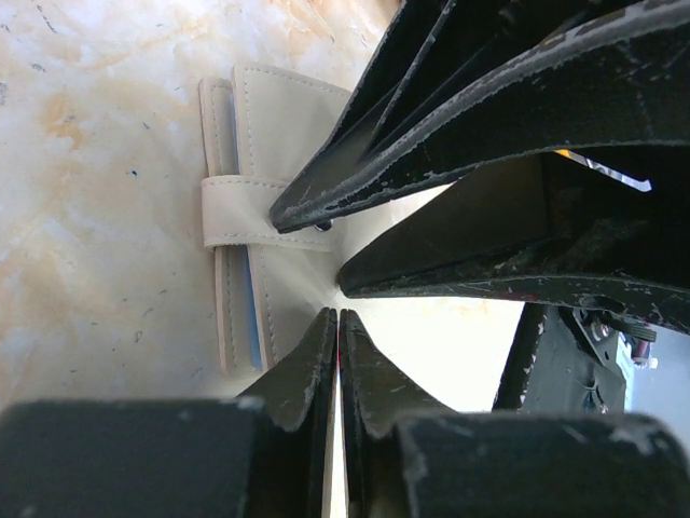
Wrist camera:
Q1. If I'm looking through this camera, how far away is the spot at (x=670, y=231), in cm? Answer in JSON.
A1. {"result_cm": 9.8}

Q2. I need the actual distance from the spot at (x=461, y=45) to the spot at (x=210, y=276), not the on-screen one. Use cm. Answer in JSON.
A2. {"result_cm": 9.6}

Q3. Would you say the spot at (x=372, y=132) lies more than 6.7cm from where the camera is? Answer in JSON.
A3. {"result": true}

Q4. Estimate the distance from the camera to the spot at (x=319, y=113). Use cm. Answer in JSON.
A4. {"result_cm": 17.7}

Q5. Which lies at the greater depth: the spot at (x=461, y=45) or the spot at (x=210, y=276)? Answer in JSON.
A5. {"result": "spot at (x=210, y=276)"}

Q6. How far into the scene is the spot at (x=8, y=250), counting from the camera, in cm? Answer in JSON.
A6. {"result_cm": 10.9}

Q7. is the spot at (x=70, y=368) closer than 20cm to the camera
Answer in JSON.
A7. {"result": true}

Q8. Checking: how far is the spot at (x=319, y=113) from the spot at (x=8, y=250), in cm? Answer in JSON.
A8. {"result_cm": 11.2}

